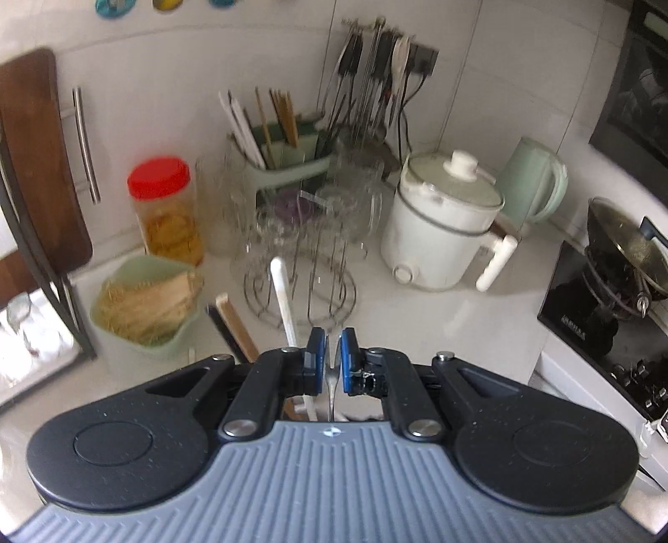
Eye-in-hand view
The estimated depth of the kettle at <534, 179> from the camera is 62.2 centimeters.
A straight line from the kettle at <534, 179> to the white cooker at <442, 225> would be 40.4 centimeters long.
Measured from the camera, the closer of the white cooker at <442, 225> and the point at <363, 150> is the white cooker at <442, 225>.
